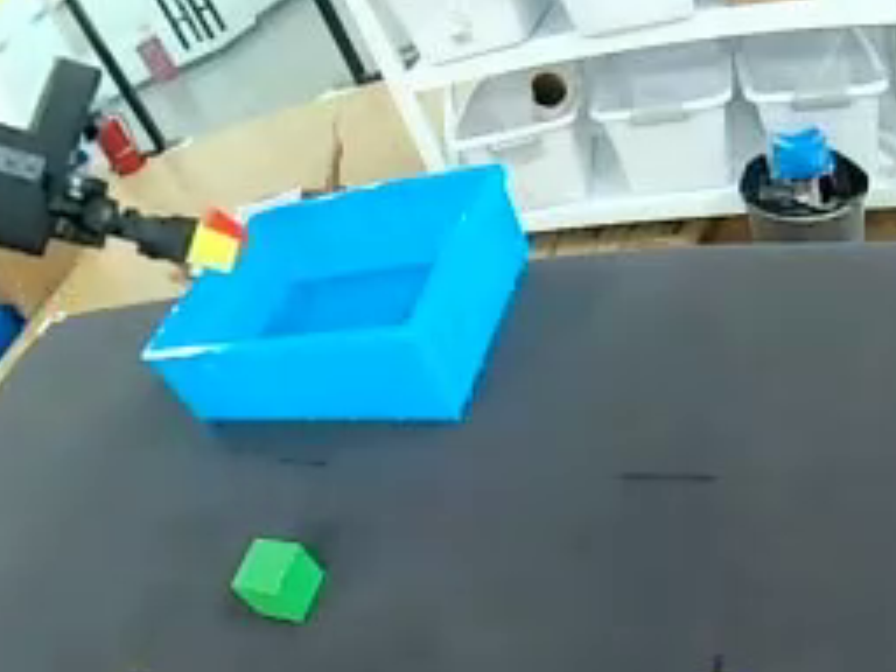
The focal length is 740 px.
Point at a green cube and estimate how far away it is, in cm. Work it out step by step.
Location: (281, 575)
Edge pixels: (235, 568), (320, 592)
Size in pixels = sqrt((320 - 235)^2 + (592 - 568)^2) = 88 px
Real size: about 4.5 cm
Distance from the camera = focal length * real size / size in pixels = 740 * 4.5 / 88 = 37.8 cm
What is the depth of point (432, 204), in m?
0.493
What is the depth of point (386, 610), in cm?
34.8
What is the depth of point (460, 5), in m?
1.281
